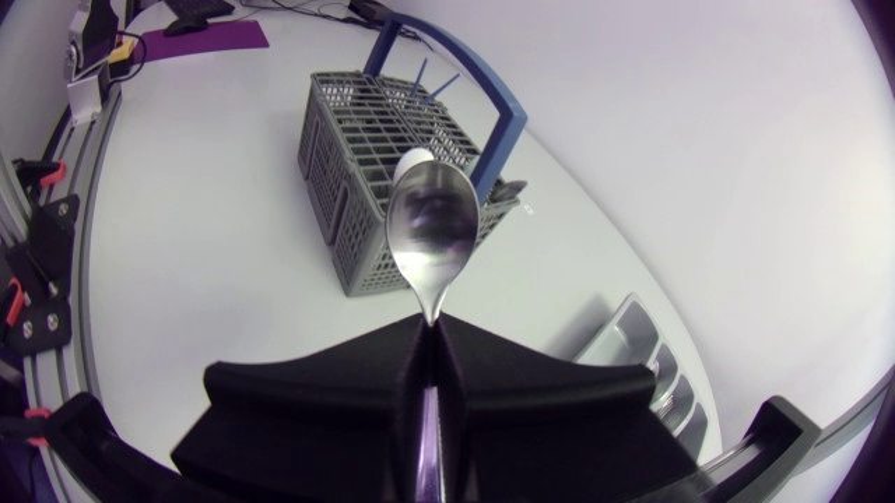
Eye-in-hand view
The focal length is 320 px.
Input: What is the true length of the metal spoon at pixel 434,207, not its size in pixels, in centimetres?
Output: 3.8
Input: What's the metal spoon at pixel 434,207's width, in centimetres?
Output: 2.6
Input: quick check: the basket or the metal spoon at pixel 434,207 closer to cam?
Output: metal spoon
